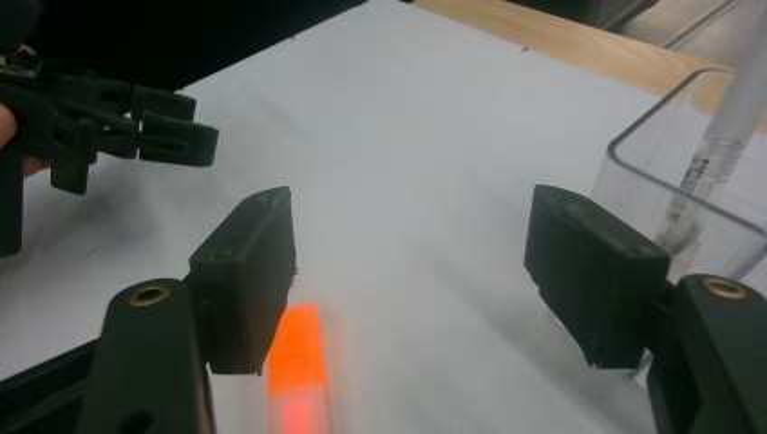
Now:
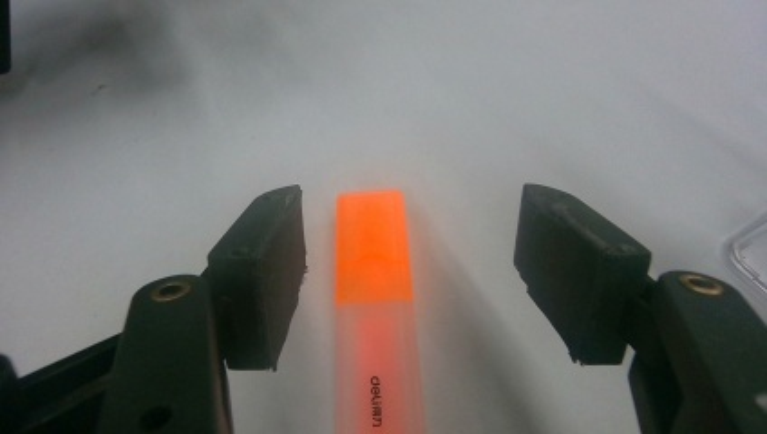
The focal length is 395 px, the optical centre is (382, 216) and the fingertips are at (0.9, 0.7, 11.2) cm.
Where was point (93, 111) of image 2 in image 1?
[86, 269]
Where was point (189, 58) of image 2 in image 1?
[158, 217]
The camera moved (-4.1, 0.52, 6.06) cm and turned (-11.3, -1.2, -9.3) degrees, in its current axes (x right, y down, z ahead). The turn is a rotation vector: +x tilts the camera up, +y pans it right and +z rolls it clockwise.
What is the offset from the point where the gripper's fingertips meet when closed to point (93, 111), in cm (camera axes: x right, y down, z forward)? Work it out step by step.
In image 1: (86, 269)
Lens distortion: small
With the camera's turn undone = (86, 269) rotated by (11.3, 1.2, 9.3) degrees = (99, 144)
Parallax in y = 144 − 111 = 33 px
Pixels from centre = 144 − 216 = -72 px
Depth = (focal length × move down − pixels from centre × move ahead) / parallax = (395 × 0.52 − (-72) × 6.06) / 33 = (205.4 − (-436.32)) / 33 = 641.72 / 33 = 19.4 cm
Right of the camera ≈ -14.4 cm
Down from the camera ≈ -5.3 cm
From the fingertips = (right, down, depth) − fingertips = (-14.4, -5.3, 19.4) − (0.9, 0.7, 11.2) = (-15.3, -6.0, 8.2) cm
Would closing now pinch that exact spot? no
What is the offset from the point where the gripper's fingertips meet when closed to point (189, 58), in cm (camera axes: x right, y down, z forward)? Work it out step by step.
In image 1: (158, 217)
Lens distortion: small
With the camera's turn undone = (158, 217) rotated by (11.3, 1.2, 9.3) degrees = (172, 102)
Parallax in y = 102 − 58 = 44 px
Pixels from centre = 102 − 216 = -114 px
Depth = (focal length × move down − pixels from centre × move ahead) / parallax = (395 × 0.52 − (-114) × 6.06) / 44 = (205.4 − (-690.84)) / 44 = 896.24 / 44 = 20.4 cm
Right of the camera ≈ -10.1 cm
Down from the camera ≈ -8.3 cm
From the fingertips = (right, down, depth) − fingertips = (-10.1, -8.3, 20.4) − (0.9, 0.7, 11.2) = (-11.0, -9.0, 9.2) cm
Would closing now pinch that exact spot? no
